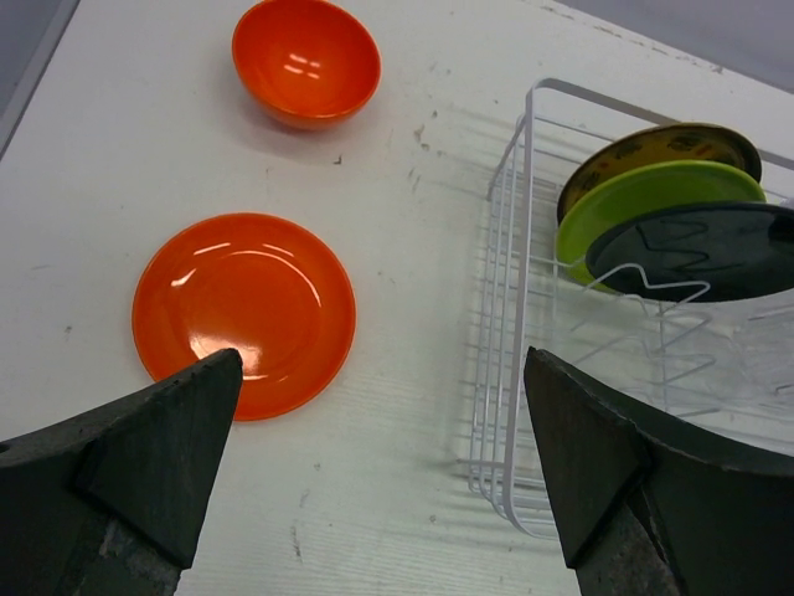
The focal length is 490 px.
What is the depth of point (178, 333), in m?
0.334
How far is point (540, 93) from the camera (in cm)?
49.6
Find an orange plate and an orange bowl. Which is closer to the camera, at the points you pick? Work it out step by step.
Orange plate: at (246, 282), depth ≈ 35.8 cm
Orange bowl: at (307, 58), depth ≈ 40.0 cm
Compare the depths: 35.8 < 40.0
Closer: orange plate
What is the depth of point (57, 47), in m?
0.378
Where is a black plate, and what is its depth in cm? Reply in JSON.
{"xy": [735, 247], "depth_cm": 32.1}
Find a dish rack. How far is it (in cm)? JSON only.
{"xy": [676, 356], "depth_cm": 44.6}
